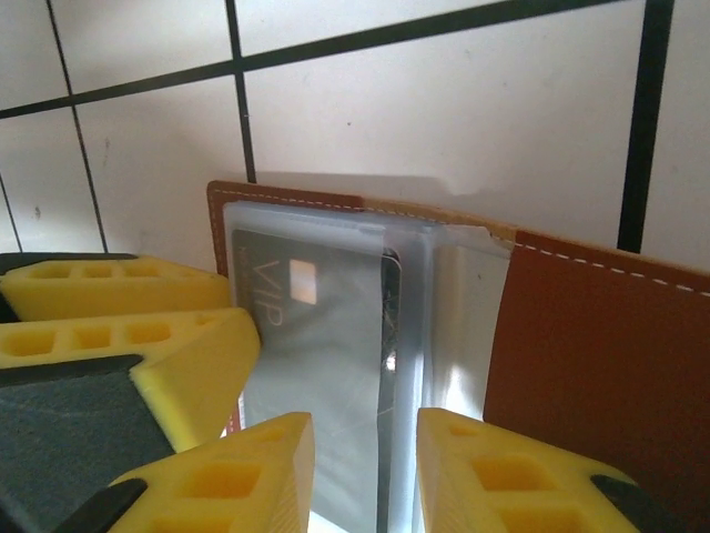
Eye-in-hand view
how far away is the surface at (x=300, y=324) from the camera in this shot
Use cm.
12.4
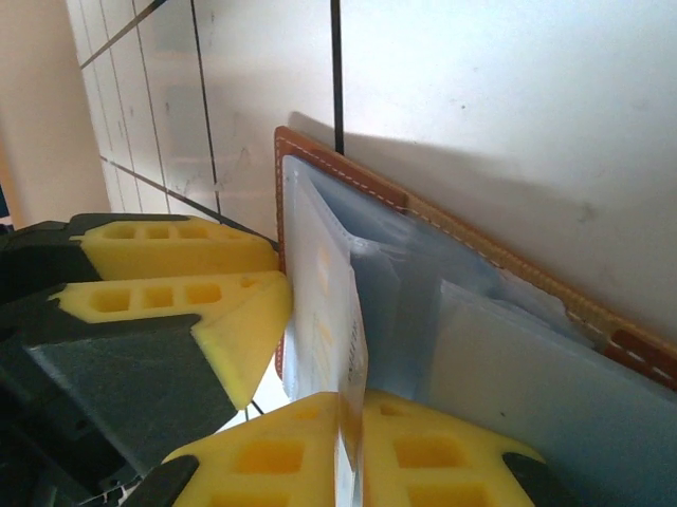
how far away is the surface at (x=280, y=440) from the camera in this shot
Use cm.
6.9
